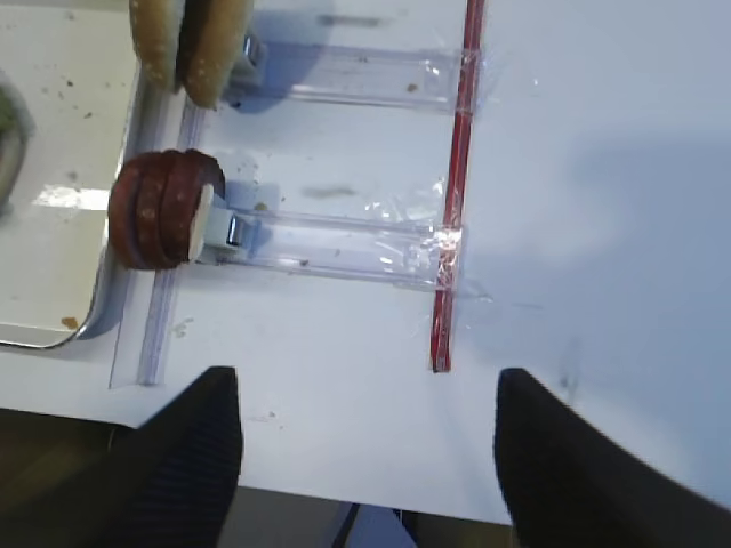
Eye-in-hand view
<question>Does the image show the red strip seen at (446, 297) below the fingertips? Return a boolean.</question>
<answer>false</answer>
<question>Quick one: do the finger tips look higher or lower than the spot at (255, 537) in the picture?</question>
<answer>higher</answer>
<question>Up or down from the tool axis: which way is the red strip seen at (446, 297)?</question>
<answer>down</answer>
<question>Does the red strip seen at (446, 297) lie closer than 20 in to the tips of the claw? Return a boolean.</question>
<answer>true</answer>
